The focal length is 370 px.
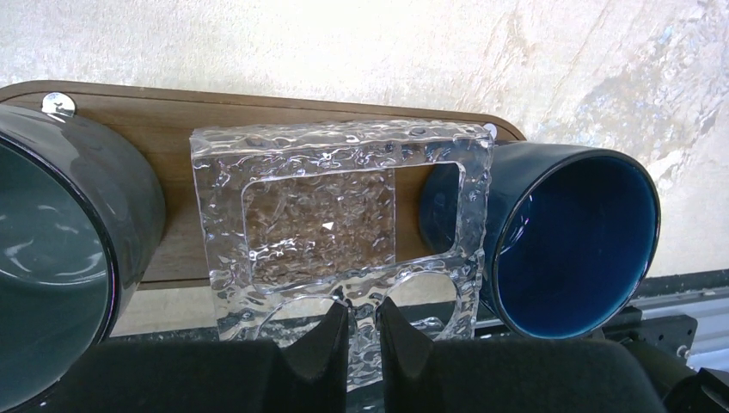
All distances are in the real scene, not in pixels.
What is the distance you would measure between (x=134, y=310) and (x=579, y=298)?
24.8 centimetres

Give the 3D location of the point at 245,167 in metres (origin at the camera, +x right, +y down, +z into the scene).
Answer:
(-0.035, -0.012, 0.102)

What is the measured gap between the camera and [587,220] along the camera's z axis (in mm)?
196

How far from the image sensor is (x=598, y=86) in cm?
27.5

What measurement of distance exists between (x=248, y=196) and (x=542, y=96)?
23.3 cm

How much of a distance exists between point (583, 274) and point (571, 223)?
0.028 m

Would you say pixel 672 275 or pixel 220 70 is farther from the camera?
pixel 672 275

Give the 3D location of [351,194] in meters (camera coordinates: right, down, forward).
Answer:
(-0.007, -0.006, 0.122)

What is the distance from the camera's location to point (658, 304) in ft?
1.197

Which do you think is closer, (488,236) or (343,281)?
(343,281)

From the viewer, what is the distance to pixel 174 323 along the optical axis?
228mm

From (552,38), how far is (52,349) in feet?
1.018

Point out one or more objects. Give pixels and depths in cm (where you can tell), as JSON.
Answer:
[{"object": "clear rippled glass dish", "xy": [344, 156]}, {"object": "grey mug", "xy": [60, 241], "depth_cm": 16.6}, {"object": "blue mug", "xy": [567, 241], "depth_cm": 20.7}]

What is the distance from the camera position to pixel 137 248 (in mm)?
120

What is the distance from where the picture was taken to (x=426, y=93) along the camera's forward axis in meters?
0.236

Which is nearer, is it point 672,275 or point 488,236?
point 488,236

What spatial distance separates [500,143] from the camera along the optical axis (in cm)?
21.4

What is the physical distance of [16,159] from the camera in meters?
0.150
